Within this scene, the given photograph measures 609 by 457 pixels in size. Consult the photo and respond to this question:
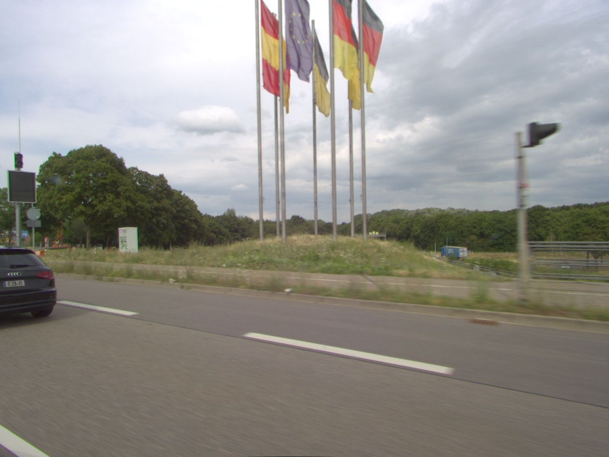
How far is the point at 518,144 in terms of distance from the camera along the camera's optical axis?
7.67 metres

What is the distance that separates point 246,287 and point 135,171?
49704mm

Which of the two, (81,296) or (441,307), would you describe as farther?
(81,296)

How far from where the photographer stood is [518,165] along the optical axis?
7.62 metres

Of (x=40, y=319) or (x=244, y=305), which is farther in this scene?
(x=244, y=305)

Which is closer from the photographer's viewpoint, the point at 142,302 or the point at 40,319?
the point at 40,319

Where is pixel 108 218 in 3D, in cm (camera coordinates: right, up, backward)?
(-2647, 137, -4929)

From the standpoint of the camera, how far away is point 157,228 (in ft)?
166

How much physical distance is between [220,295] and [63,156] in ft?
132

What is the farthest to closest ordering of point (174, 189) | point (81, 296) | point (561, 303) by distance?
point (174, 189) → point (81, 296) → point (561, 303)

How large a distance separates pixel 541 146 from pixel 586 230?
85.4 meters

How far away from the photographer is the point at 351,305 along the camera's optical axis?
877 cm

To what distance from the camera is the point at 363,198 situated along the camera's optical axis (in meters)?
28.0

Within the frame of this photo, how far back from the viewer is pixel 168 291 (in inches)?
430

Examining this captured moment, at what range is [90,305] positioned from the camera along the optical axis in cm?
836

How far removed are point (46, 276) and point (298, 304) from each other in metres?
5.13

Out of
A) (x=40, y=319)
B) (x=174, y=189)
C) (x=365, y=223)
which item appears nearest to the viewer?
(x=40, y=319)

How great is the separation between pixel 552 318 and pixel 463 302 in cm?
160

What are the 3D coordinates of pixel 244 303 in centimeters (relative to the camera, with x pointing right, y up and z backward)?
(-147, -175, -903)

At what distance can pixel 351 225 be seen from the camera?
3147cm

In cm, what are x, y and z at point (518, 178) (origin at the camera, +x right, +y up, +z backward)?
(421, 95, -754)

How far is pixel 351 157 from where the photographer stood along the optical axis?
31.5 metres

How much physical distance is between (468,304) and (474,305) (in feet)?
0.35
